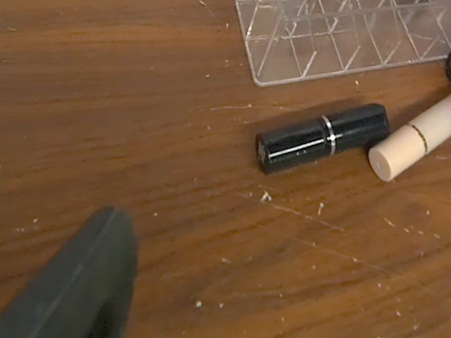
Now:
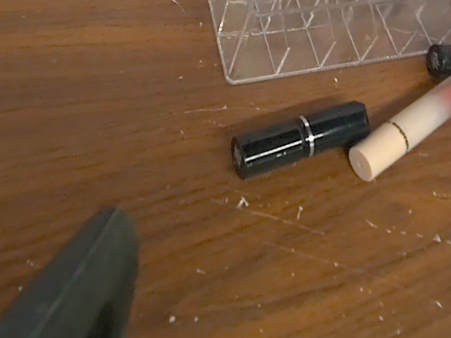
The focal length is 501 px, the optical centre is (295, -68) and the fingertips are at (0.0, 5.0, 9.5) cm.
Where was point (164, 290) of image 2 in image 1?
[191, 277]
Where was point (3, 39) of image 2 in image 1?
[42, 34]
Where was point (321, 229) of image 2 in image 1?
[341, 225]
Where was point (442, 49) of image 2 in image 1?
out of view
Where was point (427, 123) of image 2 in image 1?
[445, 127]
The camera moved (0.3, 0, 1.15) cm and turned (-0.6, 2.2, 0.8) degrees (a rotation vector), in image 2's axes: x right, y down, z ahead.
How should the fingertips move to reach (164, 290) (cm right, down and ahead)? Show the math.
In image 1: (191, 277)
Lens distortion: small, but non-square pixels can throw off triangulation
Depth by eye ≈ 22.2 cm
Right of the camera ≈ -5.8 cm
Down from the camera ≈ 14.8 cm
From the fingertips = (right, down, depth) − fingertips = (-5.8, 14.8, 22.2) − (0.0, 5.0, 9.5) = (-5.8, 9.8, 12.7) cm
Would closing now pinch that exact spot? no
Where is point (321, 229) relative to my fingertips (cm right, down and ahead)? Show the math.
In image 1: (341, 225)
Lens distortion: small, but non-square pixels can throw off triangulation
Depth by eye ≈ 25.7 cm
Right of the camera ≈ 1.4 cm
Down from the camera ≈ 14.1 cm
From the fingertips = (right, down, depth) − fingertips = (1.4, 14.1, 25.7) − (0.0, 5.0, 9.5) = (1.4, 9.1, 16.2) cm
Would closing now pinch that exact spot? no
